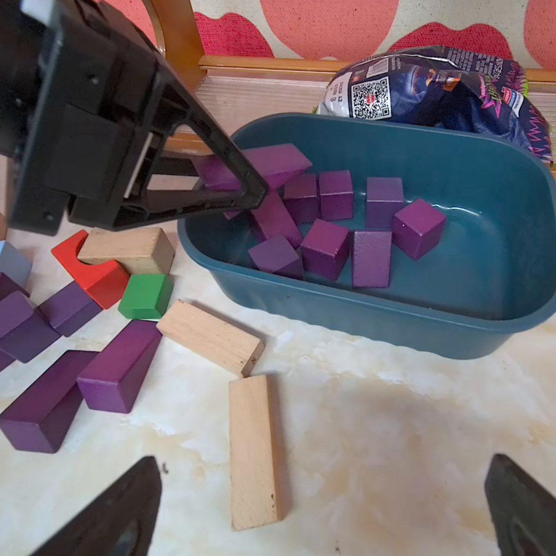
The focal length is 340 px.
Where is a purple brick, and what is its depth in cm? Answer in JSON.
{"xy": [35, 421], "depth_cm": 19.8}
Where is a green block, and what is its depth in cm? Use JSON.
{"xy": [145, 298], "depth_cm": 25.5}
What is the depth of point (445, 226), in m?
0.296
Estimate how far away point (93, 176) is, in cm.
12.5
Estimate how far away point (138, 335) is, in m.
0.245
